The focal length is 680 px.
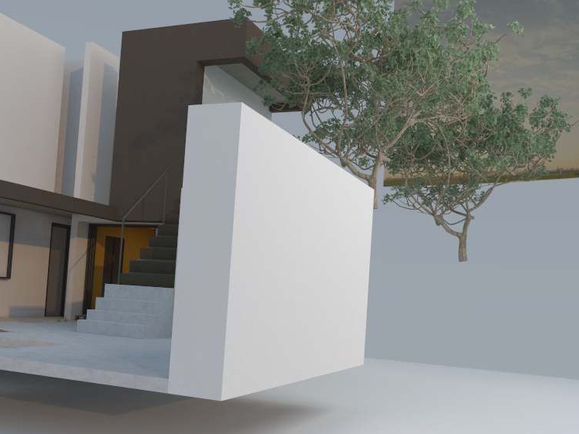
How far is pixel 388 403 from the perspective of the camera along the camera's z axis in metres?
10.0

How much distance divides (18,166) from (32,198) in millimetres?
2718

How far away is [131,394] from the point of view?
29.7 ft

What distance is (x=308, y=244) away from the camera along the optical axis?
6988 mm

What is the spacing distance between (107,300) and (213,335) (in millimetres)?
5232

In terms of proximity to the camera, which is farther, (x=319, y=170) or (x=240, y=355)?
(x=319, y=170)

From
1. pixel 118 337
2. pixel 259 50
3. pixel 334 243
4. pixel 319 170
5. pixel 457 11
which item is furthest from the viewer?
pixel 259 50

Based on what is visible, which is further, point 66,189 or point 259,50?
point 66,189

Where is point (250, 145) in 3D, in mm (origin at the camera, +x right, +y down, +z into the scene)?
(-323, -581, 5645)

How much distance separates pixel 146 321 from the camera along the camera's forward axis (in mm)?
9557

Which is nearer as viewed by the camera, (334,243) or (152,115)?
(334,243)

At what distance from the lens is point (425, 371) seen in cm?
1526

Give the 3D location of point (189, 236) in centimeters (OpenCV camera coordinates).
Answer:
(-81, 16, 550)

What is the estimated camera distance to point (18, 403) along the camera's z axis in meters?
7.82

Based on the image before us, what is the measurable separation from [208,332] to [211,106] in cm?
182

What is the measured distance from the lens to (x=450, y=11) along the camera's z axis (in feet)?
78.0

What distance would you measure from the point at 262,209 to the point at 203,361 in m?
1.41

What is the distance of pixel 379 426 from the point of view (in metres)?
8.11

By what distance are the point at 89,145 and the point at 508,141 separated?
988 cm

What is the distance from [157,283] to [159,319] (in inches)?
34.4

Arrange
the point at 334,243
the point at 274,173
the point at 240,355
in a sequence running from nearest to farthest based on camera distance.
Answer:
1. the point at 240,355
2. the point at 274,173
3. the point at 334,243

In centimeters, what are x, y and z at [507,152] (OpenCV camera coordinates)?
(540, -158, 1746)

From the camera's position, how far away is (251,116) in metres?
5.67
